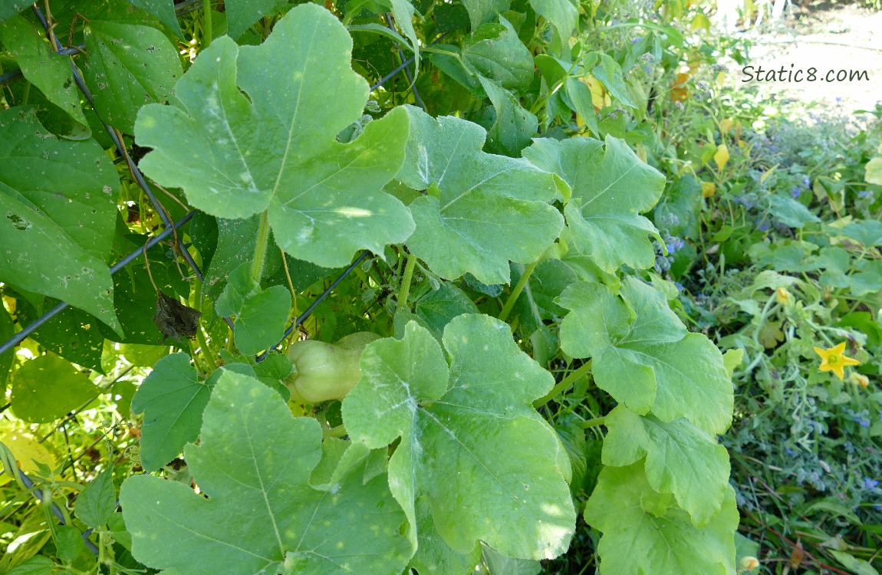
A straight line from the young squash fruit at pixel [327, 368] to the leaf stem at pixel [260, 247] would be 0.193 m long.
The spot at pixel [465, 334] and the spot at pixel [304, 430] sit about 0.186 m from each other.
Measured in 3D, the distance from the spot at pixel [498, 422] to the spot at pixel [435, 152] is 0.276 m.
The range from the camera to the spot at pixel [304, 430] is 0.617 m.
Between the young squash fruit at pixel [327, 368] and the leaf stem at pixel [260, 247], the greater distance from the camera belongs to the young squash fruit.
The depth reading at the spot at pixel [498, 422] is 0.707 m.
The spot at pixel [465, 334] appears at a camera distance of 0.749 m.
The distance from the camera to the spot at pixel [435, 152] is 0.837 m.
